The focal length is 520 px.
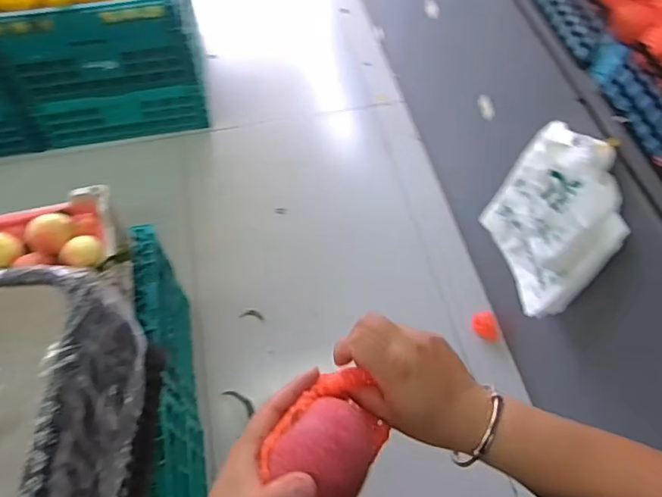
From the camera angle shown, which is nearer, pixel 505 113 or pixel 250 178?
pixel 505 113

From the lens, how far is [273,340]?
147.7cm

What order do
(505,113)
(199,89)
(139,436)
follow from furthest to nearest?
(199,89)
(505,113)
(139,436)

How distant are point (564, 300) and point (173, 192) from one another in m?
1.249

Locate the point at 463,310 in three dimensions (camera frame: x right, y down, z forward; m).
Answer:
(0.382, 0.177, 1.489)

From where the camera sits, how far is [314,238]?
63.51 inches

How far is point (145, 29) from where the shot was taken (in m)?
1.450

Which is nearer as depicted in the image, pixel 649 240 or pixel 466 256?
pixel 649 240

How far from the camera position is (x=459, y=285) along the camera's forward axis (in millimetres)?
1515

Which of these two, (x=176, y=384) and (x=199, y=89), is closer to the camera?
(x=176, y=384)

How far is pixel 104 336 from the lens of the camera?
64.2 centimetres

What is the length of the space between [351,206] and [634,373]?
3.050 ft

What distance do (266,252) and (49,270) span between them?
0.959 metres

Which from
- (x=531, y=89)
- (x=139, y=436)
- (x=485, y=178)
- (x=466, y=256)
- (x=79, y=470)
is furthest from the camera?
(x=466, y=256)

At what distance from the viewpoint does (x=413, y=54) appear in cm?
162.3

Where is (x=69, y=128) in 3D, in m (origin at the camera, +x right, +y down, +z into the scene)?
(-0.882, -0.404, 1.747)

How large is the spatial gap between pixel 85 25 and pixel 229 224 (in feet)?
2.210

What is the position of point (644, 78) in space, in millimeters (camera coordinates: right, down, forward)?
(477, -259, 789)

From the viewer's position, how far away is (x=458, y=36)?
1.309 metres

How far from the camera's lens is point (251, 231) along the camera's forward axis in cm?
160.2

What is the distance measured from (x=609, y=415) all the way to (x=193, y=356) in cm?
102.7

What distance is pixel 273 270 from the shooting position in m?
1.534

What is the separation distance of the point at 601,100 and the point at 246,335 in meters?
1.040
